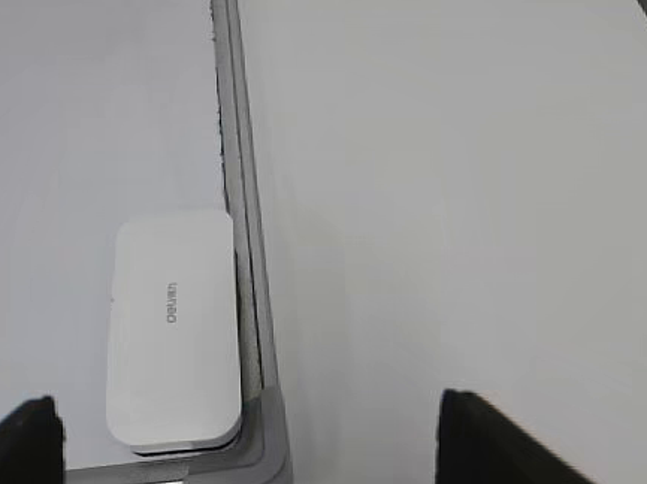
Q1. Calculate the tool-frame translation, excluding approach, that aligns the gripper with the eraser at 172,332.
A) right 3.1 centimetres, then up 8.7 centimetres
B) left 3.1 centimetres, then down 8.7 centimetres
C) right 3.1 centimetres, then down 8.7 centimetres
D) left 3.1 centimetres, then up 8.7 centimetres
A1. B) left 3.1 centimetres, then down 8.7 centimetres

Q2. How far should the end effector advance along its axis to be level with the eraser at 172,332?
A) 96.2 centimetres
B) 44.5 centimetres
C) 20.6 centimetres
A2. C) 20.6 centimetres

